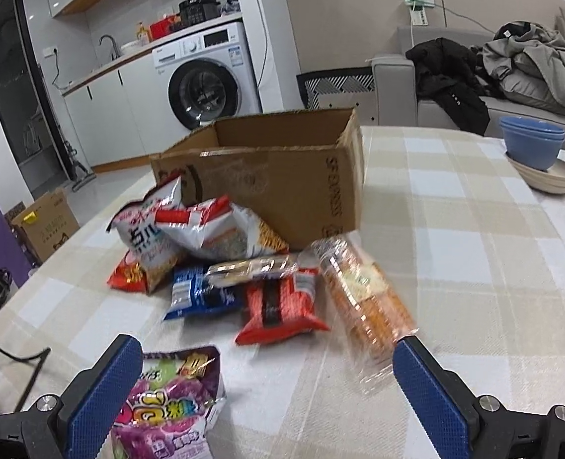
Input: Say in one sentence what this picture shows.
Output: Several packaged snacks lie in front of an open cardboard box on a checked tabletop, with the gripper's two fingers at the bottom of the view.
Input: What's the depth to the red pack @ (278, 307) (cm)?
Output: 19.5cm.
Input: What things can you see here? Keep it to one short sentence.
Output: I can see snack packs, cardboard boxes, a table, blue bowls, a washing machine and a sofa with clothes on it.
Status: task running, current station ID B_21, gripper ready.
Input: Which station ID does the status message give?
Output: Station B_21
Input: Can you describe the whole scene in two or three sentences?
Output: A table with a pale checked surface holds a cardboard box, colourful snack packs and some blue bowls. Behind it are a white front-loading washing machine under a counter and a grey sofa with clothes piled on it. A gripper with blue pads reaches in from the bottom edge.
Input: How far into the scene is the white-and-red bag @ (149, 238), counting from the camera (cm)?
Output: 24.3cm.
